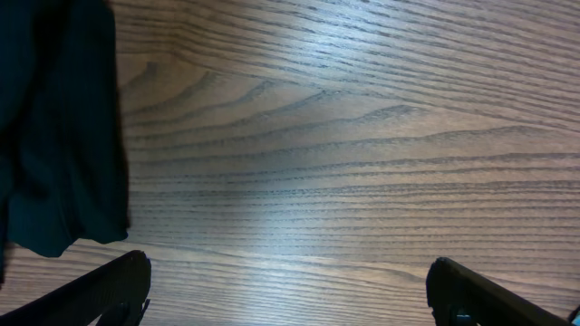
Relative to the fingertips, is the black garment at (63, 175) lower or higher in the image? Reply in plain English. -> The black garment at (63, 175) is higher in the image.
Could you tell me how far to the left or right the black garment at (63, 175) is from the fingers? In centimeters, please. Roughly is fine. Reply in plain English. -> Lining my fingers up with the black garment at (63, 175) takes a sideways move of 12 cm left.
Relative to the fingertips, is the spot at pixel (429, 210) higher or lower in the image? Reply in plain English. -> In the image, the spot at pixel (429, 210) appears higher than the fingertips.
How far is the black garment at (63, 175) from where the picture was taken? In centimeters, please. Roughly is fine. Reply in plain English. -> The black garment at (63, 175) sits 15 cm from the camera.
